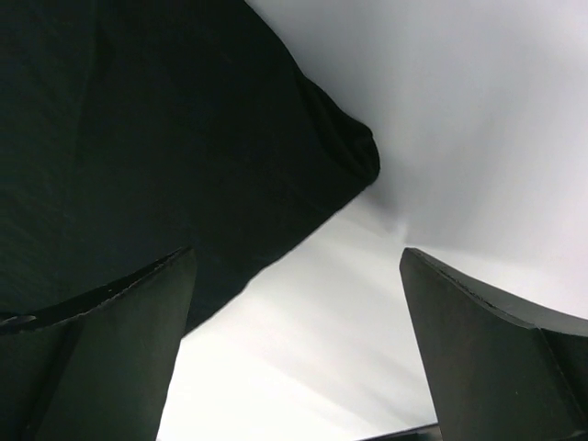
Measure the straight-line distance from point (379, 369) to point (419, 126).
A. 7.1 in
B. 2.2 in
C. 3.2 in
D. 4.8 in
A.

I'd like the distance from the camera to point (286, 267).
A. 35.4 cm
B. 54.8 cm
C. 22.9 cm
C.

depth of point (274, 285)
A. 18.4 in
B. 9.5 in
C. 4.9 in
B.

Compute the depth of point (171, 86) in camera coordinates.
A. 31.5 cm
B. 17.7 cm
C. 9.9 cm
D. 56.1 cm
B.

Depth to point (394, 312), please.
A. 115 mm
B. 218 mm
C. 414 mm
B.

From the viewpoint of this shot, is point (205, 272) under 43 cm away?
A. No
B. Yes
B.

